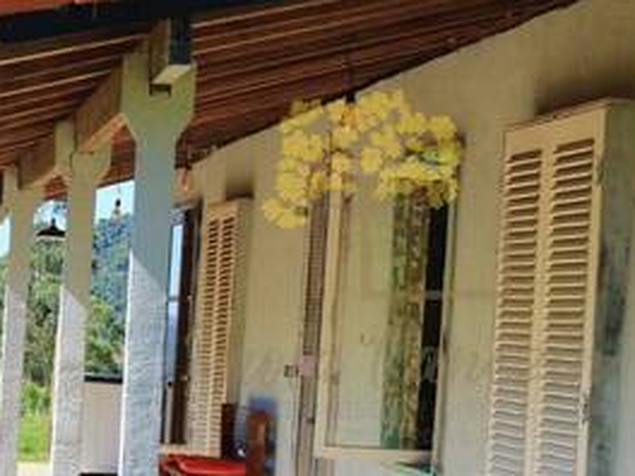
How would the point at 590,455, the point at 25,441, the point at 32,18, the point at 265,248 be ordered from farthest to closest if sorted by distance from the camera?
the point at 25,441
the point at 265,248
the point at 590,455
the point at 32,18

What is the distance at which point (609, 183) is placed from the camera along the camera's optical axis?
21.8 feet

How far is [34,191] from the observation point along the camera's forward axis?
953 centimetres

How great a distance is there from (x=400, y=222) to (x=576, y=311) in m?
2.76

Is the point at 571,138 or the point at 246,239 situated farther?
the point at 246,239

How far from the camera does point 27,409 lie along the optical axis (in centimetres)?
3604

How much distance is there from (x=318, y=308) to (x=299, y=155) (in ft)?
3.65

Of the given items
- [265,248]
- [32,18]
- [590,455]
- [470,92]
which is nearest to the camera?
[32,18]

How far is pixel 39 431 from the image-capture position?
1031 inches

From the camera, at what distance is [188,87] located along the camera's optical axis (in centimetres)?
553

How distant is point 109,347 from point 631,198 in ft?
132

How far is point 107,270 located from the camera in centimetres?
7216

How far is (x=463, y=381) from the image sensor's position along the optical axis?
843 cm

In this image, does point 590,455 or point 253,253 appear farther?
point 253,253

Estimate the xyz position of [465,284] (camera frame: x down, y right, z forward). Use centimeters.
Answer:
(21, 68, 860)

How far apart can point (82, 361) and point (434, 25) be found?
200cm

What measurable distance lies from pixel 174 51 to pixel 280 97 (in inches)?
197

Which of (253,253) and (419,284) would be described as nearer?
(419,284)

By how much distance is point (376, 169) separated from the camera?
33.5 feet

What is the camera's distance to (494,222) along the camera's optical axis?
819cm

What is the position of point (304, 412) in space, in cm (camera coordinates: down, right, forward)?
(109, -8, 1176)

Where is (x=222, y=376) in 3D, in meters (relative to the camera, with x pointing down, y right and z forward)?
(1.01, -0.69, 13.78)

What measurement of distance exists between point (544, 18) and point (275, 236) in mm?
5173
